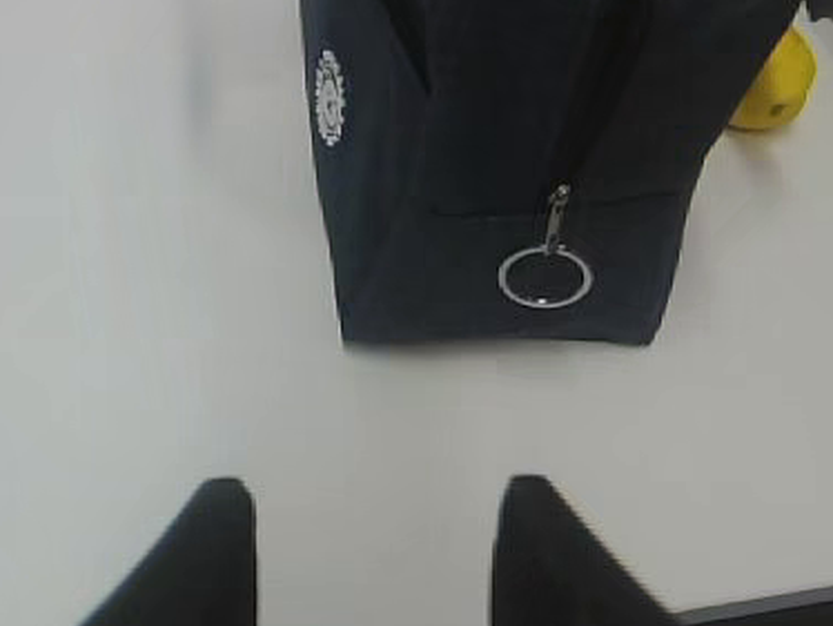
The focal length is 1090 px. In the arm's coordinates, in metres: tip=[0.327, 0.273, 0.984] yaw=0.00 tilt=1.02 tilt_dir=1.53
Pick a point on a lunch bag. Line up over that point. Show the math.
Lunch bag: at (531, 14)
Spot straight below the gripper: below the image
Offset right in the image ≈ 0.050 m
Offset up in the image ≈ 0.188 m
Image right, in the arm's axes = (cos(yaw), sin(yaw)) = (cos(0.00), sin(0.00)) = (1.000, 0.000)
Image up, in the arm's axes = (-sin(yaw), cos(yaw)) = (0.000, 1.000)
Move = offset right × image right + offset up × image up = 0.050 × (1.000, 0.000) + 0.188 × (0.000, 1.000) = (0.050, 0.188) m
New position = tip + move = (0.327, 0.273) + (0.050, 0.188) = (0.377, 0.461) m
Distance to move = √(0.050² + 0.188²) = 0.195 m
Lined up to begin with (within 0.02 m)? 0.195 ≥ 0.02, so no
